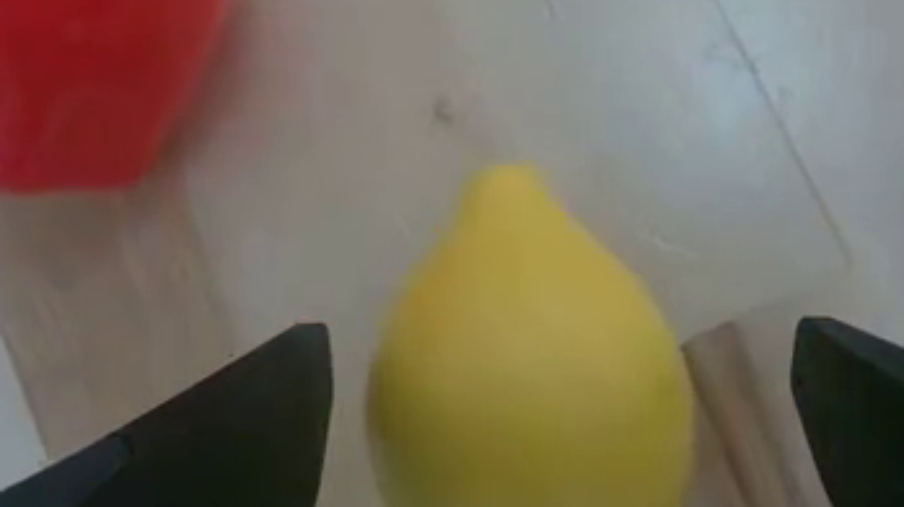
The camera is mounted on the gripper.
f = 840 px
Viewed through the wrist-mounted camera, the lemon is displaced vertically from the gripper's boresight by two millimetres down.
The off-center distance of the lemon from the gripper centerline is five millimetres to the left.
